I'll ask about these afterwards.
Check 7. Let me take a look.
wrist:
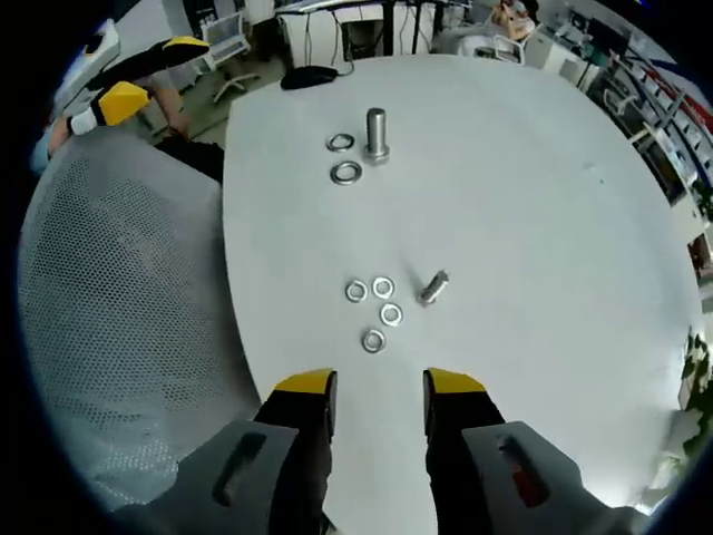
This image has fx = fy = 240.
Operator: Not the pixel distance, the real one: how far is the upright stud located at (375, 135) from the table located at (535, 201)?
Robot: 8.1 in.
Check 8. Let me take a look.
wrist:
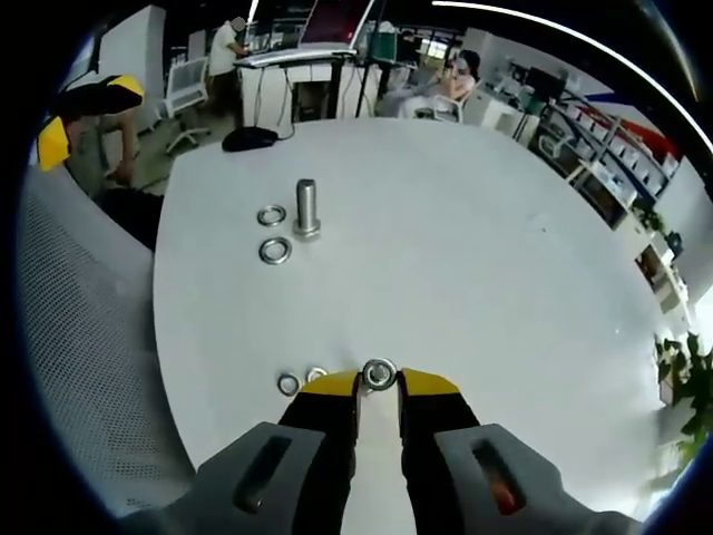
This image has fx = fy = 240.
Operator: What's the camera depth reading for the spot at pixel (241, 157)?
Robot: 13.2 in.
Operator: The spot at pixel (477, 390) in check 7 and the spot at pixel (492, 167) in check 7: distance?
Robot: 10.6 in.
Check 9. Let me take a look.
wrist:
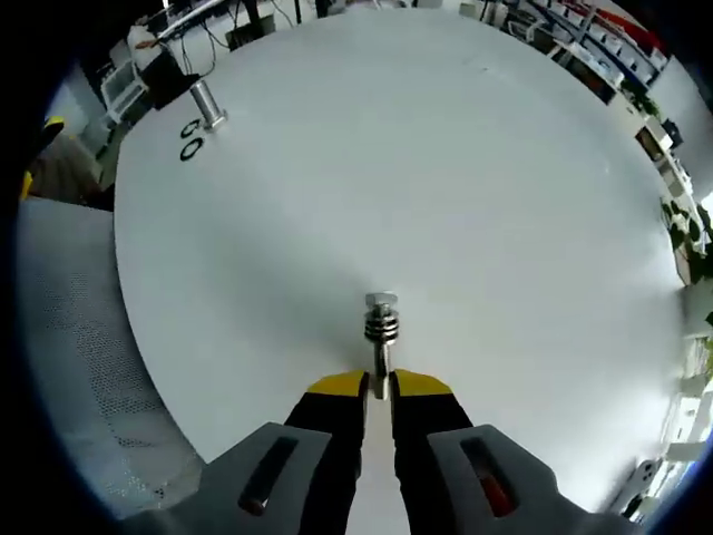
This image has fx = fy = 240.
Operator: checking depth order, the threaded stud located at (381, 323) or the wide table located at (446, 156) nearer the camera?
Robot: The threaded stud.
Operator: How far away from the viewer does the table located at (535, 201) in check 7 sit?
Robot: 9.2 in.
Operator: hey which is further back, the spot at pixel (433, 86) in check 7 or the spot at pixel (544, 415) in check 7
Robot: The spot at pixel (433, 86) in check 7.
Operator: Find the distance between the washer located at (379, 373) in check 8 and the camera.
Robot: 4.8 in.
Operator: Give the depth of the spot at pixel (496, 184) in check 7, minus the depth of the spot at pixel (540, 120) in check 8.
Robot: -114.0 in.
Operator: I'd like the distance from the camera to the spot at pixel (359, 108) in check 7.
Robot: 11.7 in.
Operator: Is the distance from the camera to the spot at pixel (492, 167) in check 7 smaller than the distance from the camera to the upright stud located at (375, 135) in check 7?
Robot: No.
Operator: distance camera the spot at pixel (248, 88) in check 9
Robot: 8.5 in.
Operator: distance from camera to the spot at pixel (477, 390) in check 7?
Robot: 3.0 in.
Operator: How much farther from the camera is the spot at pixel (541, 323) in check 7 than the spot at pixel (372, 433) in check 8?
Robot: 1.5 in.
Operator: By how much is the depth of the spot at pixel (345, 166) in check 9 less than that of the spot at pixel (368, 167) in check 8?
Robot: 7.4 in.
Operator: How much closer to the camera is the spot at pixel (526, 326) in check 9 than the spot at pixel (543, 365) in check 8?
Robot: 2.2 in.
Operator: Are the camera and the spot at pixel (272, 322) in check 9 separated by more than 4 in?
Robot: Yes.
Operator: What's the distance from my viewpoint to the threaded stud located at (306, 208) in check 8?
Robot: 8.5 in.
